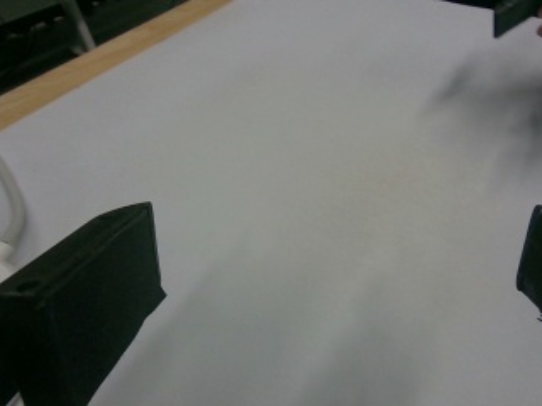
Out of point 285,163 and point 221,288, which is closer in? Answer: Point 221,288.
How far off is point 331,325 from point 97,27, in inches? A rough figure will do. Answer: 80 inches.
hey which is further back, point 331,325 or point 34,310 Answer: Point 331,325.
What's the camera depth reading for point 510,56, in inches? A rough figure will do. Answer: 15 inches.
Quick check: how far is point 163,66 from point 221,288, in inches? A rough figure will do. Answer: 11 inches.
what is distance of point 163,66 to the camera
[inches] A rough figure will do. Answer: 16 inches.
